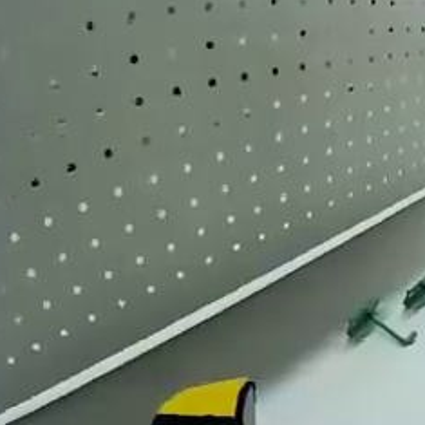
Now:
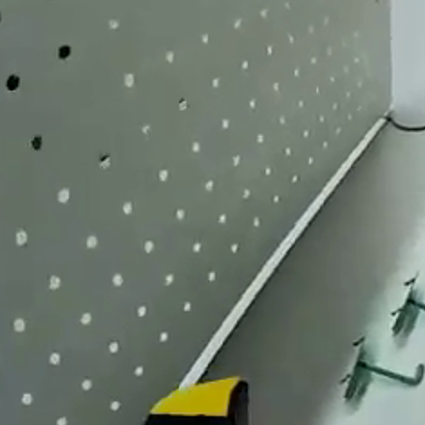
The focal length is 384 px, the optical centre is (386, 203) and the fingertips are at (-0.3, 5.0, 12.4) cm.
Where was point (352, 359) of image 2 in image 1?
[361, 308]
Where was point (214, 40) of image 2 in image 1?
[317, 72]
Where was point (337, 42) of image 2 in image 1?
[412, 99]
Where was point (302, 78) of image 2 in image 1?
[375, 119]
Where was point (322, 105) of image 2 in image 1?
[389, 146]
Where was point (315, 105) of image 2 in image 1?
[382, 144]
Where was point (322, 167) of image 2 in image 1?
[380, 196]
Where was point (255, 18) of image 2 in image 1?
[358, 62]
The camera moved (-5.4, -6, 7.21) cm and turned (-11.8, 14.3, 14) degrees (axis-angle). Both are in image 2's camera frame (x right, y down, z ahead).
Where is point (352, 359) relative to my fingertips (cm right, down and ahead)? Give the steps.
Same point in image 1: (361, 308)
Lens distortion: large, but it mostly cancels out here
With the camera's turn undone = (361, 308) rotated by (11.8, -14.3, -14) degrees = (282, 244)
Disparity in y = 244 - 359 = -115 px
Pixels from centre = 244 - 203 = 41 px
Depth = (focal length * move down - pixels from centre * move ahead) / disparity = (384 * (-6) - 41 * 7.21) / (-115) = (-2304 - 295.61) / (-115) = -2599.61 / (-115) = 22.6 cm
Right of the camera ~ -2.1 cm
Down from the camera ~ 9.8 cm
From the fingertips = (right, down, depth) - fingertips = (-2.1, 9.8, 22.6) - (-0.3, 5.0, 12.4) = (-1.8, 4.8, 10.2) cm
Between the fingers? no
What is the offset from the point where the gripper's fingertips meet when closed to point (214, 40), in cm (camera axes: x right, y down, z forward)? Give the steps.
Same point in image 1: (317, 72)
Lens distortion: too large to triangulate
Estimated depth ~ 17.5 cm
Right of the camera ~ -9.1 cm
Down from the camera ~ -8.6 cm
From the fingertips = (right, down, depth) - fingertips = (-9.1, -8.6, 17.5) - (-0.3, 5.0, 12.4) = (-8.8, -13.6, 5.1) cm
Between the fingers? no
